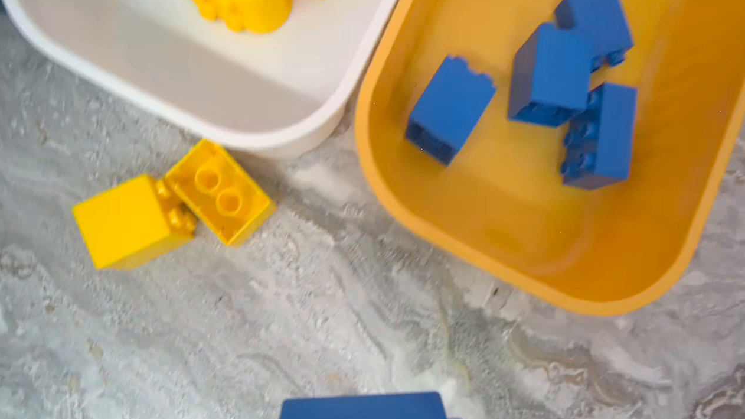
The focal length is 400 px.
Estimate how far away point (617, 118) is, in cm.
21.3
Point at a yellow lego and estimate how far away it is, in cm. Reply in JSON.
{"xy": [134, 221], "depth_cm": 19.6}
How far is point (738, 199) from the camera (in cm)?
25.2
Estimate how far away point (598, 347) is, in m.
0.24
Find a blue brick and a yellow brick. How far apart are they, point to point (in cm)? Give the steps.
Blue brick: at (457, 96), depth ≈ 20.7 cm
Yellow brick: at (213, 184), depth ≈ 21.0 cm
Difference across the image ≈ 13.5 cm
Depth difference = 21.0 - 20.7 = 0.3 cm
Distance = sqrt(difference across the image^2 + depth difference^2) = sqrt(13.5^2 + 0.3^2) = 13.5 cm
